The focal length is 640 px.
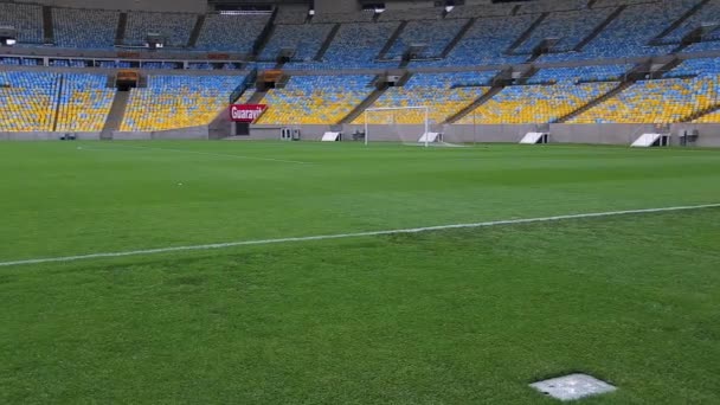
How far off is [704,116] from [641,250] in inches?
1406

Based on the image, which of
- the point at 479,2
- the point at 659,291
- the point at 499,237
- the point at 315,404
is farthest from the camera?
the point at 479,2

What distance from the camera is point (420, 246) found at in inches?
272

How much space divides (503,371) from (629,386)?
0.62 metres

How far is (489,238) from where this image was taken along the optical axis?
24.1 feet

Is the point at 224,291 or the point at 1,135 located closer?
the point at 224,291

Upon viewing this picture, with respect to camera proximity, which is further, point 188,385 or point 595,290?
point 595,290

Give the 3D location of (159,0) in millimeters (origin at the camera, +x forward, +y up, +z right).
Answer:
(71438, 22507, -22375)

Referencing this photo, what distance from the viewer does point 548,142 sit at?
42531 millimetres

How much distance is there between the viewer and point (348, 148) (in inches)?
1361

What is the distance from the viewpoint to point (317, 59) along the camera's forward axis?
6694 centimetres

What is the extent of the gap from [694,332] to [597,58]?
5209 cm

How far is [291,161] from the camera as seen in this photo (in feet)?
73.9

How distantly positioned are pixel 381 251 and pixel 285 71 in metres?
61.0

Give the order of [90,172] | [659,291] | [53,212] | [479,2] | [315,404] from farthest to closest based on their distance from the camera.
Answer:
[479,2] → [90,172] → [53,212] → [659,291] → [315,404]

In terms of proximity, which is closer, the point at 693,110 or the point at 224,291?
the point at 224,291

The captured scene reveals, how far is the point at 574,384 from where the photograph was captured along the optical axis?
10.8 feet

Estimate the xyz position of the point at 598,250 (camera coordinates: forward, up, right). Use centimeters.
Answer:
(669, -50, 249)

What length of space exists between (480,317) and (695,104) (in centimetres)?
4098

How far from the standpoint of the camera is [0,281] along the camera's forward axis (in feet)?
17.6

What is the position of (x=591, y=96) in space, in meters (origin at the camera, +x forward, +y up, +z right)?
(46.56, 7.70, 16.82)

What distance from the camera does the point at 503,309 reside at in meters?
4.54

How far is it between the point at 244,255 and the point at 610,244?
3936 mm
